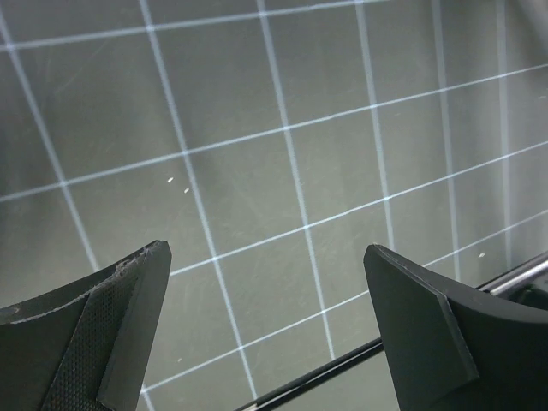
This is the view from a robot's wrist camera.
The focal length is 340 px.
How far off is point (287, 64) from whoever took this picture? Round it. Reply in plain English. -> The z-distance from the camera to point (287, 64) is 33 centimeters.
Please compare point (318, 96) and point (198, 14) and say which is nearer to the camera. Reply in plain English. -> Comparing point (318, 96) and point (198, 14), the smaller distance from the camera belongs to point (198, 14).
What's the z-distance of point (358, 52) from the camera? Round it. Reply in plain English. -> From the viewpoint of this photo, point (358, 52) is 36 centimeters away.
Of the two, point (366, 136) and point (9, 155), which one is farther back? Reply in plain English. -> Seen from the camera, of point (366, 136) and point (9, 155) the further one is point (366, 136).
